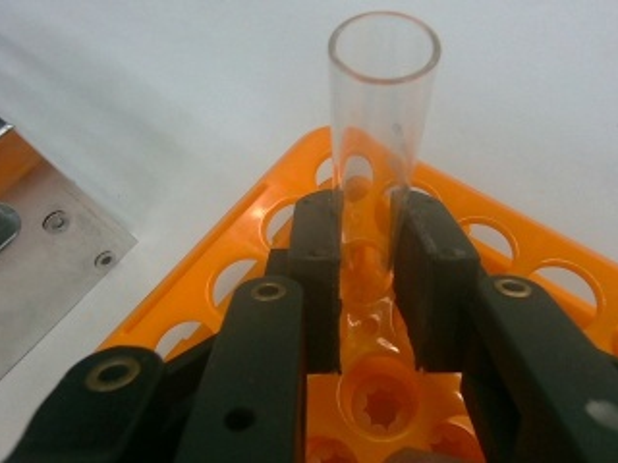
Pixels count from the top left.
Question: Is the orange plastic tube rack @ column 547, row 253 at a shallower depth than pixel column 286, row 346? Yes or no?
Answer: no

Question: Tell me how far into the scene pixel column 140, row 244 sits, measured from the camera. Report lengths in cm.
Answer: around 18.5 cm

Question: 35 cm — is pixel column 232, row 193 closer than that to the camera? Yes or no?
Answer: yes

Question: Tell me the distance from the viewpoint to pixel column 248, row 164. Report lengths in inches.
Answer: around 7.7 in

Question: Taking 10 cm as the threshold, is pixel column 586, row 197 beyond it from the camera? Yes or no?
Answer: yes

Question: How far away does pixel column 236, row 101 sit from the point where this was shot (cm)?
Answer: around 21.7 cm

